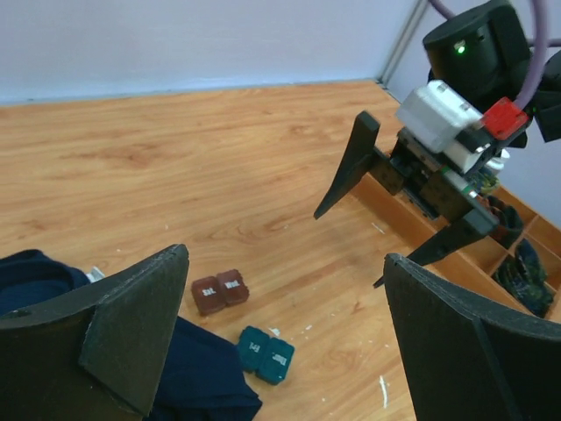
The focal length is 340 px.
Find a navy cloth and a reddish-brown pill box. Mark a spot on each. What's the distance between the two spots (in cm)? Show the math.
Navy cloth: pixel (203, 386), depth ~ 27.8 cm
Reddish-brown pill box: pixel (205, 289), depth ~ 37.6 cm
Offset in the image plane ~ 6.1 cm
Depth offset = 37.6 - 27.8 = 9.8 cm
Total distance = sqrt(offset in the image plane**2 + depth offset**2) = sqrt(6.1**2 + 9.8**2) = 11.5 cm
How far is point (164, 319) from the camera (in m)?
0.12
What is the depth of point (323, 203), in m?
0.35
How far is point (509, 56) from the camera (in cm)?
27.0
